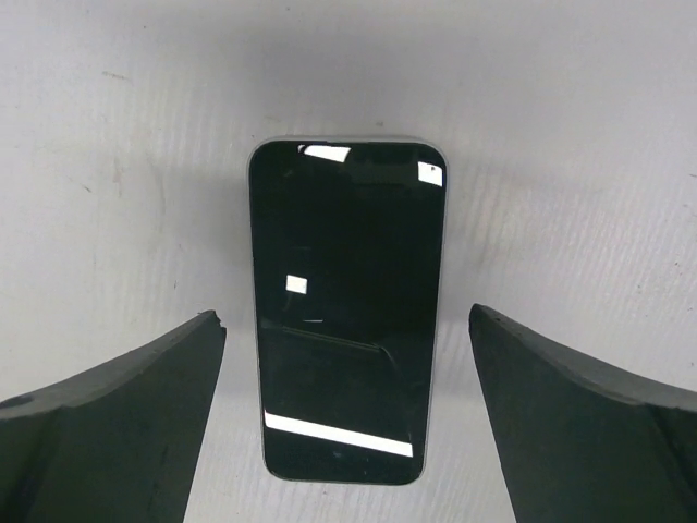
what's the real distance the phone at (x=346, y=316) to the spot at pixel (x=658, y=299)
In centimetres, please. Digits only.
12.4
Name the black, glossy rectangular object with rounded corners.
A smartphone
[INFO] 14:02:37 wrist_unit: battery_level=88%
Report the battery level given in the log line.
88%
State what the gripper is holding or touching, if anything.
The gripper isn't holding or touching anything; its fingers are open.
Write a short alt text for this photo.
A view from above of a smartphone lying on a scuffed pale surface between two dark gripper fingers.
